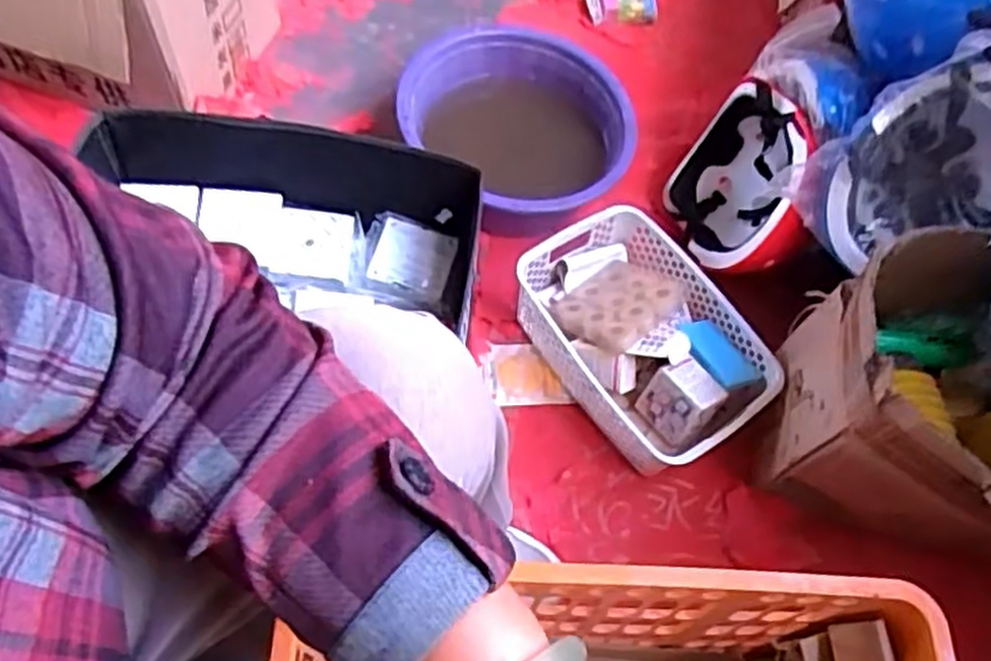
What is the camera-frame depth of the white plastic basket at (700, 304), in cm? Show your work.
Edge pixels: (553, 233), (728, 439)
True size across the line of sight: about 31.3 cm
Size in pixels = sqrt((728 - 553)^2 + (439 - 233)^2) = 270 px
Focal length: about 780 px
Depth = focal length * true size / size in pixels = 780 * 31.3 / 270 = 90.4 cm
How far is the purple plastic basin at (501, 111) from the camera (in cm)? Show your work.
Edge pixels: (395, 122), (636, 122)
True size across the line of sight: about 31.1 cm
Size in pixels = 636 - 395 = 241 px
Depth = focal length * true size / size in pixels = 780 * 31.1 / 241 = 100.7 cm
